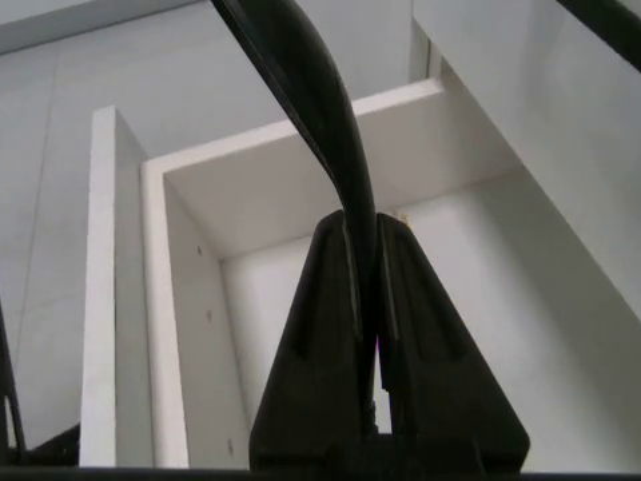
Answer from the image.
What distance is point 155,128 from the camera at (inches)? About 43.5 in.
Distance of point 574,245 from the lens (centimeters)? About 38.2 cm.
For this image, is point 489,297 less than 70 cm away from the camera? Yes.
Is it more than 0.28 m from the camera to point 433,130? Yes.
